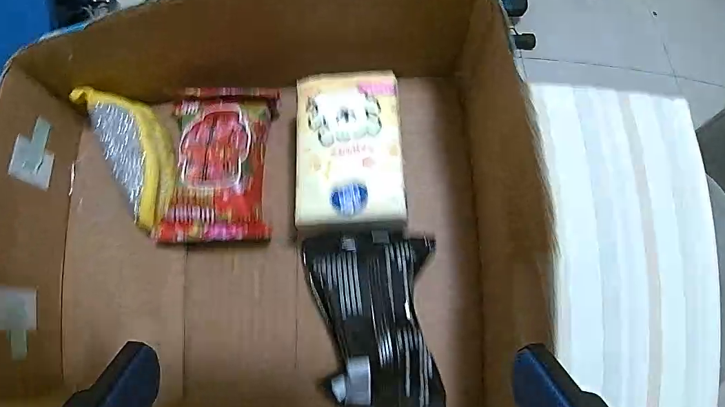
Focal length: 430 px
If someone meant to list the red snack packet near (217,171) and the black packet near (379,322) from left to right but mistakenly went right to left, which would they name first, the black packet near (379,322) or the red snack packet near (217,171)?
the black packet
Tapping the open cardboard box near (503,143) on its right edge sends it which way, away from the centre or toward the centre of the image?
toward the centre
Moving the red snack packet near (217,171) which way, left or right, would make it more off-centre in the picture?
left
